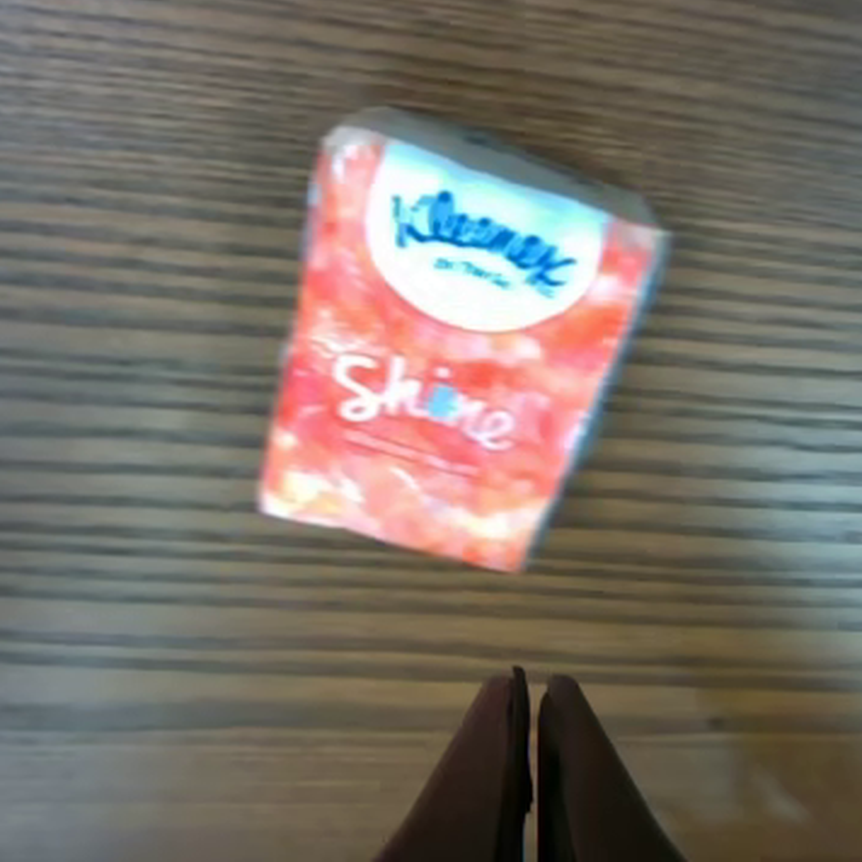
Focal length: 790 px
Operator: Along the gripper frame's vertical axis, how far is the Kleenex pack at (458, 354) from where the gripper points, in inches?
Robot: up 1.1 in
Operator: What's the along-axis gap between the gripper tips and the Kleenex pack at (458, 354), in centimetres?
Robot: ~5.4 cm
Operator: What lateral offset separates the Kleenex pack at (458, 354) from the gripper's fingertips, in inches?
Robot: left 0.5 in
